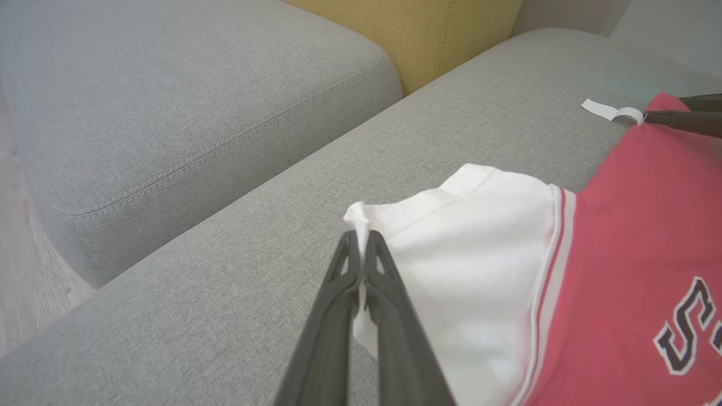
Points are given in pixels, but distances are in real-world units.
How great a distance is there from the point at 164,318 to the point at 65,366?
64 millimetres

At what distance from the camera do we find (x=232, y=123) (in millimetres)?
340

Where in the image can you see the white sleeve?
(468,236)

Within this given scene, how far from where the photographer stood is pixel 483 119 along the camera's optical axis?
0.926 feet

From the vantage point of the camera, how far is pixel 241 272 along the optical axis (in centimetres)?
18.8

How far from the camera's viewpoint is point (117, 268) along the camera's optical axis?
0.300 meters

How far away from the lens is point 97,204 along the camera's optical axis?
276 millimetres

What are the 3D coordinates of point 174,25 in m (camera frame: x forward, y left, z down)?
(0.456, 0.322, -0.328)

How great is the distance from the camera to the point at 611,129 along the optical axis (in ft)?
0.867

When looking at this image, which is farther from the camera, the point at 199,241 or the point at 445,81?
the point at 445,81

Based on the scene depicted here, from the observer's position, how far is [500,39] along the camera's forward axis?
0.577m

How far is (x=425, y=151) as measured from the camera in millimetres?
255

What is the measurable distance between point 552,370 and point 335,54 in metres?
0.467

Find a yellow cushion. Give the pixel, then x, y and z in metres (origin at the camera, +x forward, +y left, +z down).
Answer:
(428,34), at (0.472, -0.117, -0.316)

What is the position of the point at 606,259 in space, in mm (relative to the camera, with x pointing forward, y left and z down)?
(169, -154, 28)

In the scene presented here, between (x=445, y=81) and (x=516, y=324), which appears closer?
(x=516, y=324)

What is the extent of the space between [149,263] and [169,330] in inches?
2.82

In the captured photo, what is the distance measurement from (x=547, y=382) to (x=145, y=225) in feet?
1.229

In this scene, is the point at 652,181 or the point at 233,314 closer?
the point at 233,314
